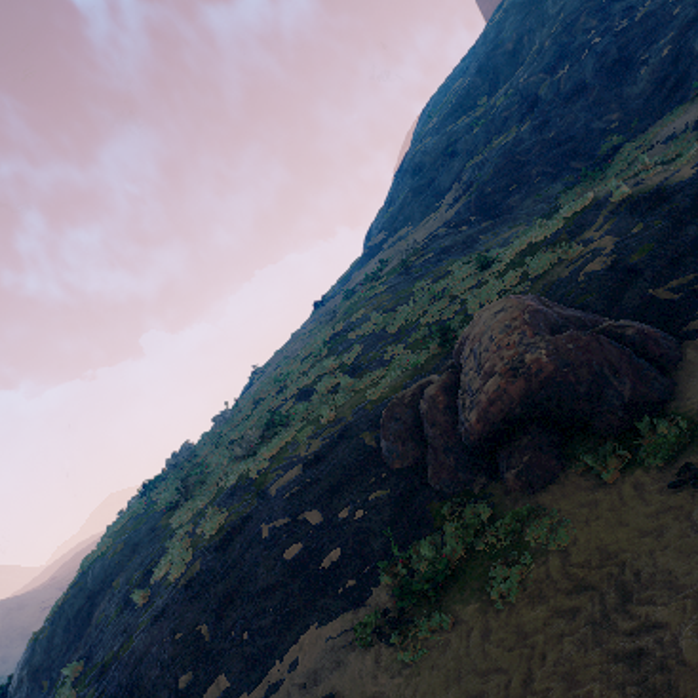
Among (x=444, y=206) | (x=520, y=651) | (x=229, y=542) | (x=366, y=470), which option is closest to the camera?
(x=520, y=651)

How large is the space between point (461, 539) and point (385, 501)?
8.10 feet

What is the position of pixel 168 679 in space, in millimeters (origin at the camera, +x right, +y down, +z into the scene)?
(-3502, 6557, 12053)

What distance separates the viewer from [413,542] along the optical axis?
10113 millimetres

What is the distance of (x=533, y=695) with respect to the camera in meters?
5.73

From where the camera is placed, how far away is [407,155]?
150 feet

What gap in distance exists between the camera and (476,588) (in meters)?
8.31

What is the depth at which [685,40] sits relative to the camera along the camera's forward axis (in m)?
22.7

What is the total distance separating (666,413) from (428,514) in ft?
14.3

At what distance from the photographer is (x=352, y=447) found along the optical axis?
13769mm

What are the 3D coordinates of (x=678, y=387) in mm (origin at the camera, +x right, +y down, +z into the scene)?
(5210, 611, 9076)

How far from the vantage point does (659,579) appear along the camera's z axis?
594 cm

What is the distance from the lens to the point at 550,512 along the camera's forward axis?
8.54 m

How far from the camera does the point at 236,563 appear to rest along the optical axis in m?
13.1

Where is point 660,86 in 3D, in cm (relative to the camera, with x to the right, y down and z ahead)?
(1208, -1005, 2293)

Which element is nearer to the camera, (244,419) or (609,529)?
(609,529)

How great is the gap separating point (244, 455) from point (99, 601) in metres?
5.86

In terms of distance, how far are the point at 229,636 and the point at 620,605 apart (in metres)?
8.11

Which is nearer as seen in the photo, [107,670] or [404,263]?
[107,670]

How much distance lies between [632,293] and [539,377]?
3.91 m

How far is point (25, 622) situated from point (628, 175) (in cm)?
9197

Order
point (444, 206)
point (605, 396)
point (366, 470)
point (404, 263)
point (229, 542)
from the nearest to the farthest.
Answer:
point (605, 396), point (366, 470), point (229, 542), point (404, 263), point (444, 206)

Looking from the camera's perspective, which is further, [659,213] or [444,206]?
[444,206]
